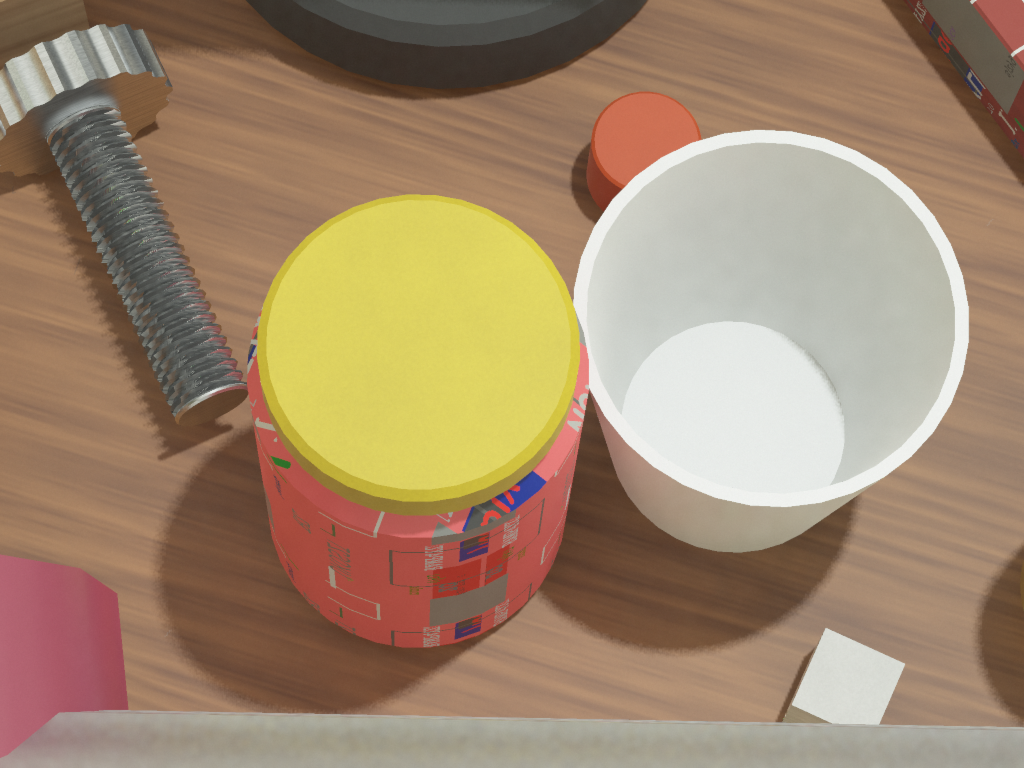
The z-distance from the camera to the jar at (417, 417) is 655 mm.
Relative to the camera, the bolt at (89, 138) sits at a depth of 776 mm.
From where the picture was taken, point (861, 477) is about 695 mm away.
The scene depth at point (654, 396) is 791 mm.
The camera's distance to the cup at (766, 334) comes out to 796 mm.
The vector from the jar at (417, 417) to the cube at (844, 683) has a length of 153 mm.
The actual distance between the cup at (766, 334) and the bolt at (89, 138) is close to 173 mm.
